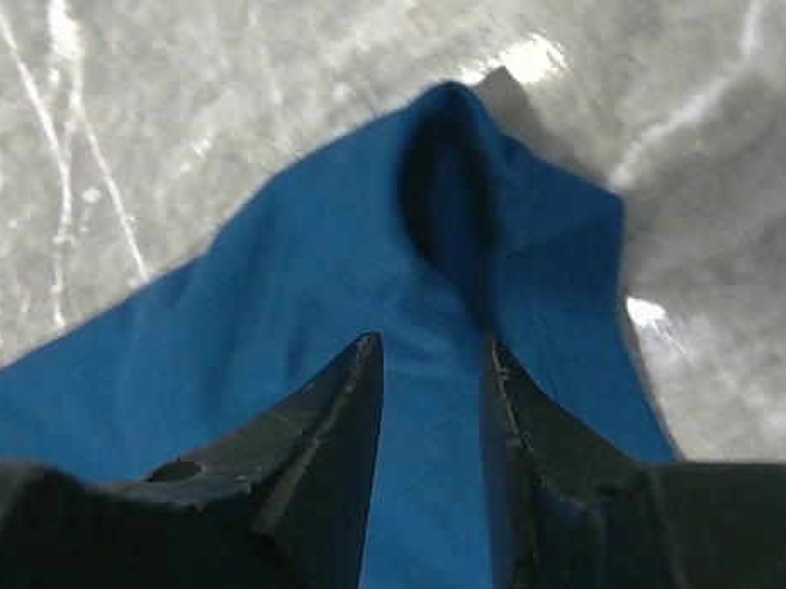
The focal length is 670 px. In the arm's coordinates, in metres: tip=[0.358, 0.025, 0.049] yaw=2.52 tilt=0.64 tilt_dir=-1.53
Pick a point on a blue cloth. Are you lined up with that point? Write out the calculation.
Blue cloth: pixel (421, 229)
Spot straight below the gripper: (475, 305)
Gap right in the picture ≈ -0.012 m
Gap up in the picture ≈ 0.021 m
Picture right, in the arm's axes = (cos(yaw), sin(yaw)) = (cos(2.52), sin(2.52)) = (-0.813, 0.582)
Picture up, in the arm's axes = (-sin(yaw), cos(yaw)) = (-0.582, -0.813)
Move = gap right × picture right + gap up × picture up = -0.012 × (-0.813, 0.582) + 0.021 × (-0.582, -0.813) = (-0.002, -0.024) m
New position = tip + move = (0.358, 0.025) + (-0.002, -0.024) = (0.356, 0.001) m
Length of the move = √((-0.002)² + (-0.024)²) = 0.024 m
Lined up (within 0.02 m)? 0.024 ≥ 0.02, so no
